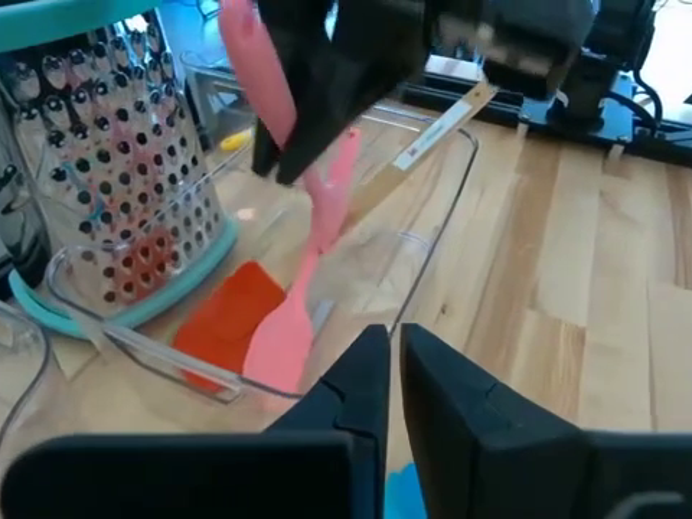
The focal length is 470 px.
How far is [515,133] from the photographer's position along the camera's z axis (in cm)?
55.5

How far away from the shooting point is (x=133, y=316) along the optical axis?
31.7 centimetres

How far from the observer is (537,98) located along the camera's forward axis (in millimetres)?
198

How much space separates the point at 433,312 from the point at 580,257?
0.149m

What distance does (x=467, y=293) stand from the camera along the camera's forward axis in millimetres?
364

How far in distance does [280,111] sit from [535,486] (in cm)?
16.3

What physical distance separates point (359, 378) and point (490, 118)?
56.1 cm

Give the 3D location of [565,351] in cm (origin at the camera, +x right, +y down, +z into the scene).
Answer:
(15.5, 6.5, 32.5)

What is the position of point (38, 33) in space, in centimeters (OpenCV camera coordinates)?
(-14.0, -10.3, 21.4)

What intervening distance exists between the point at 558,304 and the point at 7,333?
402 mm

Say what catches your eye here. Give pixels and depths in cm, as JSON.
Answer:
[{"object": "red spatula", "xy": [228, 320], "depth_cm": 31.0}, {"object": "pink blade", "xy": [281, 335], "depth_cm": 29.1}]

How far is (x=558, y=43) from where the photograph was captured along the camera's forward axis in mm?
162

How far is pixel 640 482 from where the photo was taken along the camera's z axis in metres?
0.035

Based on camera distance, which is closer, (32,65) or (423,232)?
(32,65)

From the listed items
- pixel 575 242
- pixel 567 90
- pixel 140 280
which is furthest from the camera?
pixel 567 90

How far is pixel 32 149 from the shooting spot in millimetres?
236

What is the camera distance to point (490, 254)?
39.7 centimetres

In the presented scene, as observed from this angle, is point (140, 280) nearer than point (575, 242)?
Yes
